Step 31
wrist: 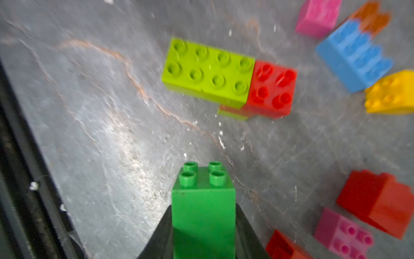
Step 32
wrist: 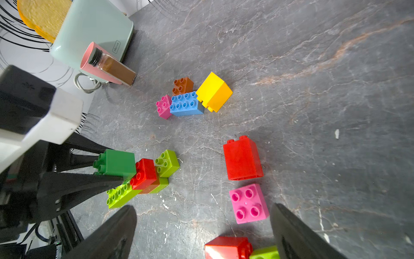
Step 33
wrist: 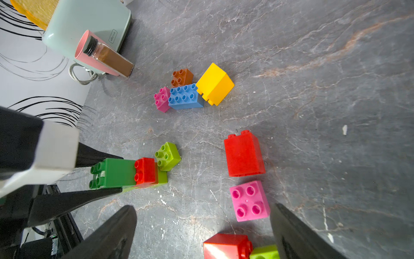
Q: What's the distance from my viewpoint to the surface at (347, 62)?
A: 14.6 centimetres
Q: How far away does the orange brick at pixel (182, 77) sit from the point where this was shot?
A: 25.4 centimetres
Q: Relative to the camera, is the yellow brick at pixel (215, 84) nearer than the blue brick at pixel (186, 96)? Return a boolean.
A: True
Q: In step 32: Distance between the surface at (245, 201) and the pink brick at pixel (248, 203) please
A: 0.4 centimetres
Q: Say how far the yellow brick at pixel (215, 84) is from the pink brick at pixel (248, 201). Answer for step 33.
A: 13.5 centimetres
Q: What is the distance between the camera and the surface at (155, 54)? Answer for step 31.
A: 16.5 centimetres
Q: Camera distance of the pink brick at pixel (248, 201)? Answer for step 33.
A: 14.9 centimetres
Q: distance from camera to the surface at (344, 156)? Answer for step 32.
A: 13.5 centimetres
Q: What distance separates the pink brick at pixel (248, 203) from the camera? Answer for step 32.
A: 15.4 centimetres
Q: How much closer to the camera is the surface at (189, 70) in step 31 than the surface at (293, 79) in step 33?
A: 6.9 centimetres
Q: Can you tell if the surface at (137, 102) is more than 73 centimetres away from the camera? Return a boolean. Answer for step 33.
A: False
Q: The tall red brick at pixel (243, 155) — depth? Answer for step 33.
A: 15.0 centimetres
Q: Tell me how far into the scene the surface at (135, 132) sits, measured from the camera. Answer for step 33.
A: 32.8 centimetres
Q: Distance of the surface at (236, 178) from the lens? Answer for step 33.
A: 18.0 centimetres
